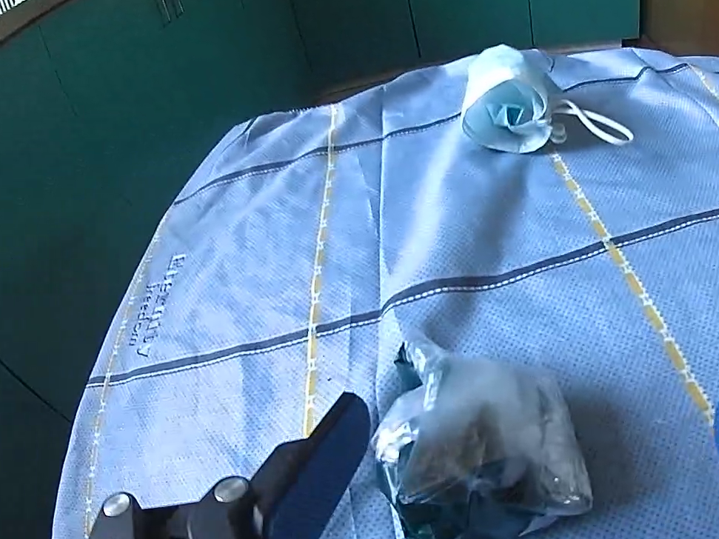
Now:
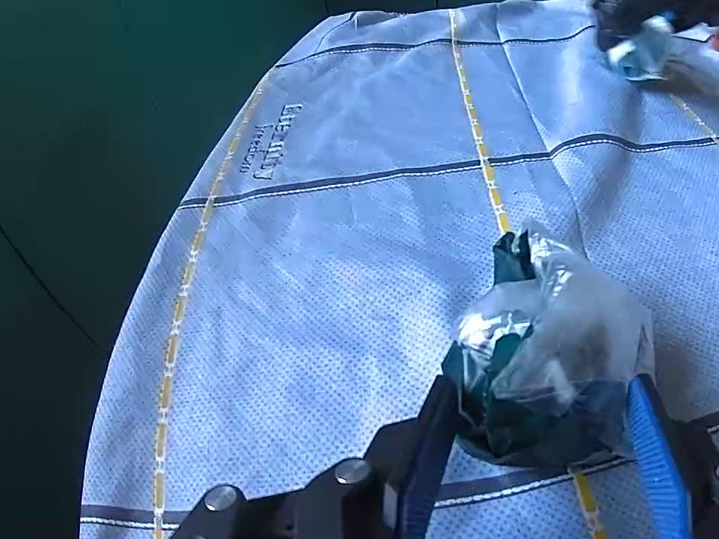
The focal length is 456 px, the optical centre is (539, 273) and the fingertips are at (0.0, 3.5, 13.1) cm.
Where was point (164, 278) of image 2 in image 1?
[78, 459]
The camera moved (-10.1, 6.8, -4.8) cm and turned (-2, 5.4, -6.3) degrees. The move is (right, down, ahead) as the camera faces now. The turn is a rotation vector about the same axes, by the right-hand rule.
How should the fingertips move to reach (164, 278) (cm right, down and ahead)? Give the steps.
In image 1: (78, 459)
Lens distortion: too large to triangulate
Estimated depth ≈ 16.3 cm
Right of the camera ≈ -17.9 cm
Down from the camera ≈ 0.3 cm
From the fingertips = (right, down, depth) − fingertips = (-17.9, 0.3, 16.3) − (0.0, 3.5, 13.1) = (-17.9, -3.2, 3.2) cm
Between the fingers? no
